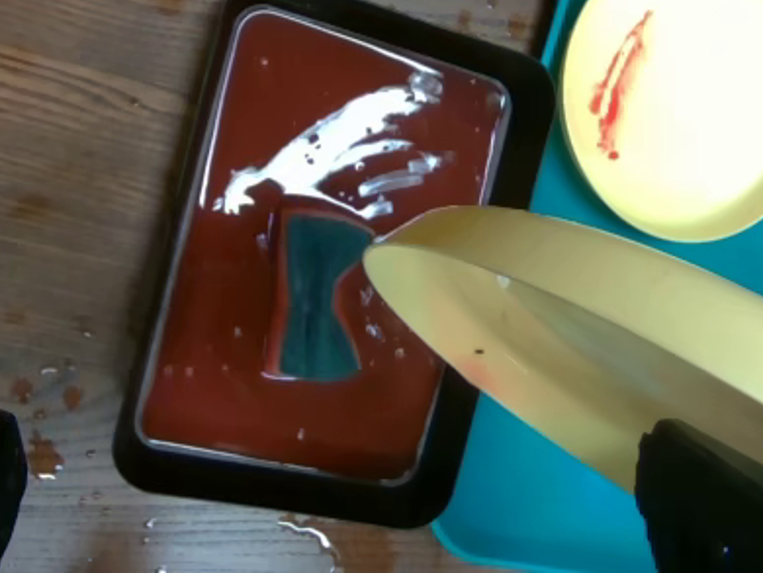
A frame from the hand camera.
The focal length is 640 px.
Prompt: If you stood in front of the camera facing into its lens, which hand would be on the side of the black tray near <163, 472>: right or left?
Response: right

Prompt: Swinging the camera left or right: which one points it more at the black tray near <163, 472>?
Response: left

